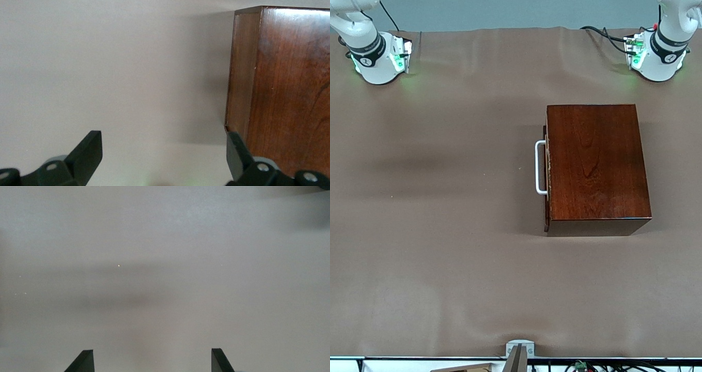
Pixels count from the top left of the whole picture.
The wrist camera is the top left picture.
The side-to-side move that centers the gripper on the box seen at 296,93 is 239 millimetres right.
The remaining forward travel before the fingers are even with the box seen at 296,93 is 241 millimetres.
